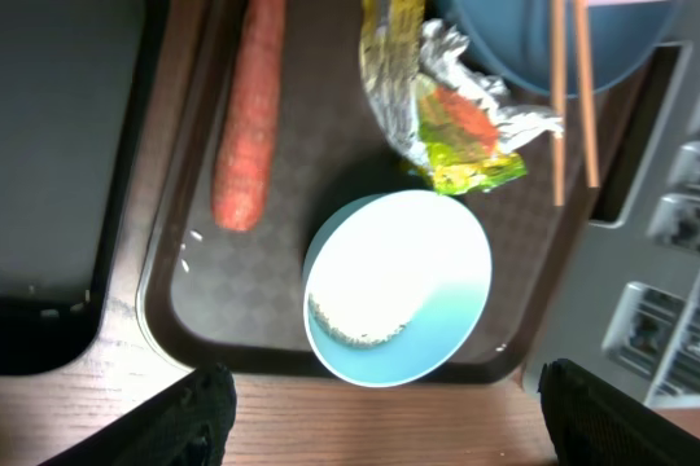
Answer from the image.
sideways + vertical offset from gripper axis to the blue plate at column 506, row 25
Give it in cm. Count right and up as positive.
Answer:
[7.9, 7.4]
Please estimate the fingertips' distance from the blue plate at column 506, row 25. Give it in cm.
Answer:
25.8
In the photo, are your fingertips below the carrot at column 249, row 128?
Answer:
yes
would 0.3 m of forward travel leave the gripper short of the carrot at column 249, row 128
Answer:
no
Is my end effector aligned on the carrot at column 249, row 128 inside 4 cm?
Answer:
no
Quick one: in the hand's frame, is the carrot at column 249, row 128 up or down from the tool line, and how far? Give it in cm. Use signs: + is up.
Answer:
2.9
